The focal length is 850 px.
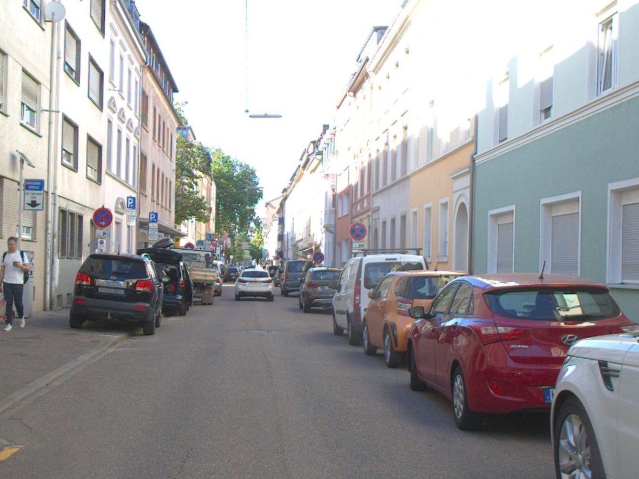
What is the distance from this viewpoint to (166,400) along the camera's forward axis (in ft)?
30.8

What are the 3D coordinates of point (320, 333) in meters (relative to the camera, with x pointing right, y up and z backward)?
(0.03, -2.14, -20.24)

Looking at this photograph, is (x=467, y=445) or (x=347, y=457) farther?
(x=467, y=445)

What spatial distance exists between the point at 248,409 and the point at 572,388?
4.28m

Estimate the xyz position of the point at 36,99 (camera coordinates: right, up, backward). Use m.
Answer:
(-7.77, 3.67, -22.87)

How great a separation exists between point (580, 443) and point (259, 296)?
33801 mm

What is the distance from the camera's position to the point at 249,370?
40.0 feet

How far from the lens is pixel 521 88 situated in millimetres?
19846

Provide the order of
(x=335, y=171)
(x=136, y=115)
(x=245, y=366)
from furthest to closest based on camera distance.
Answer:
(x=335, y=171) → (x=136, y=115) → (x=245, y=366)

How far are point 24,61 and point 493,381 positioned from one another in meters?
17.1

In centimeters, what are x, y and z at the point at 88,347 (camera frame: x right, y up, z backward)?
(-414, -186, -1494)

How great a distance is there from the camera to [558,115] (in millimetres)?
17450

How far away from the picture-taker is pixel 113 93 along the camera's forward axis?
35.4m

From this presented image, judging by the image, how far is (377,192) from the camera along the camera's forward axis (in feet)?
132

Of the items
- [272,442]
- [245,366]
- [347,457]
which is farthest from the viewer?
[245,366]

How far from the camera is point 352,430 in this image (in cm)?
790

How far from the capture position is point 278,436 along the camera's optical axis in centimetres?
747

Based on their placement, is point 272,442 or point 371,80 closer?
point 272,442

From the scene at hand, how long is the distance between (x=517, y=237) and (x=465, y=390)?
38.9 ft

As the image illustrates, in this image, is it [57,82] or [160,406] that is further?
[57,82]

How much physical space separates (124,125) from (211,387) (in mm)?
30046

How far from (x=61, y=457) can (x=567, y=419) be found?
383 centimetres

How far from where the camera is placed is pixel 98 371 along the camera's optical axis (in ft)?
39.2
